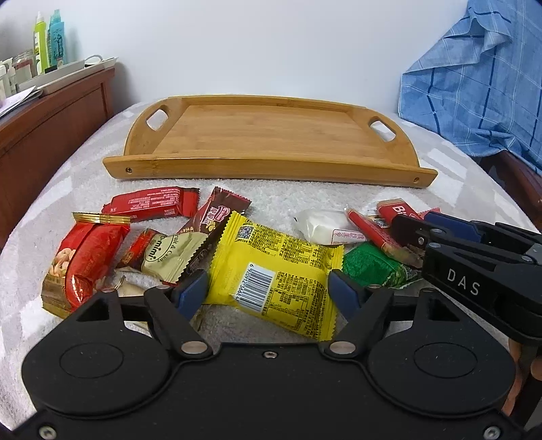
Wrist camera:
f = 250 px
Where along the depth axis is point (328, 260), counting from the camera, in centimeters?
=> 17.2 centimeters
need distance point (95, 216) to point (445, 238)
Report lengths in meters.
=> 0.257 meters
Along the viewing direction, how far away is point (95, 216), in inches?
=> 6.9 inches
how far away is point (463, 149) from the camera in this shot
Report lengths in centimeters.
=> 53.5 centimeters
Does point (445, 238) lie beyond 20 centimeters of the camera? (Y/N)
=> N
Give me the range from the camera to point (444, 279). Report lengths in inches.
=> 4.3 inches
